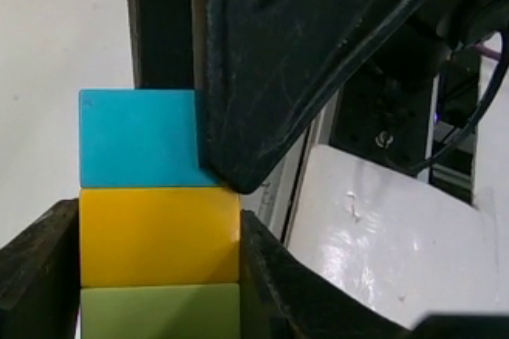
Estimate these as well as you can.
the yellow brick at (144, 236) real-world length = 3.1cm
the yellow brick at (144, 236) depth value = 11.9cm
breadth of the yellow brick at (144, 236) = 1.9cm
